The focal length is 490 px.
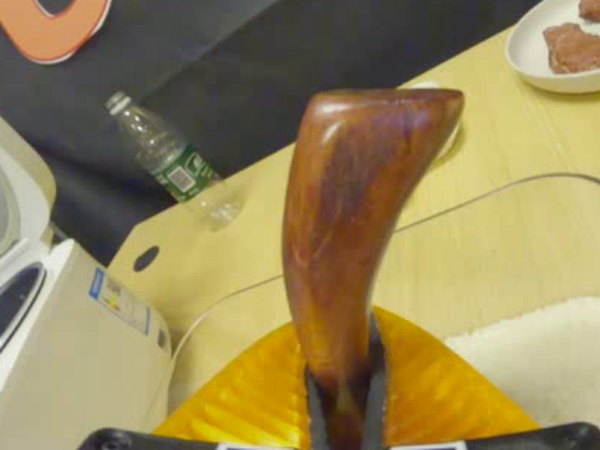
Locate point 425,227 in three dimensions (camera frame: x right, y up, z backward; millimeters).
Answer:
(96, -5, -356)

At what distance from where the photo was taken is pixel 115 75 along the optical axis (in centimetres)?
73.3

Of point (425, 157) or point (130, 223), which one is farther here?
point (130, 223)

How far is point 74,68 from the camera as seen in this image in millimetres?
734

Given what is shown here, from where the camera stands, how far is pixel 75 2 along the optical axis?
2.150 feet

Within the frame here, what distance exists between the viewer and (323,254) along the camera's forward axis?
0.306 feet

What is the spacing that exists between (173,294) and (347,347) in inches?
18.28

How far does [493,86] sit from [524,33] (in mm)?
76

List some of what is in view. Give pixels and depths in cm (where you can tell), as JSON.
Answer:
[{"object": "wooden spoon", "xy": [348, 238], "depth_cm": 9.1}, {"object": "white rice", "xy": [571, 371], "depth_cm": 18.0}, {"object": "rice cooker", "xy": [55, 371]}]

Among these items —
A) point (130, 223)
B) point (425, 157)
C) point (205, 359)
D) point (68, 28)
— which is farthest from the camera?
point (130, 223)

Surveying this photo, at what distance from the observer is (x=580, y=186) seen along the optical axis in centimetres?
27.6

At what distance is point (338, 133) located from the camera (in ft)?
0.26

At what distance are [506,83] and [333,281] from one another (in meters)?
0.43

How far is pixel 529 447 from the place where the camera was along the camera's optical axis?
70mm

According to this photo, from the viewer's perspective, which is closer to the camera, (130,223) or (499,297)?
(499,297)

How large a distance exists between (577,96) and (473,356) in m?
0.27

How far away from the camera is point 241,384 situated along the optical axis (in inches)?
4.44

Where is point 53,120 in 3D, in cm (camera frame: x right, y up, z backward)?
(-48.0, 20.3, -80.6)
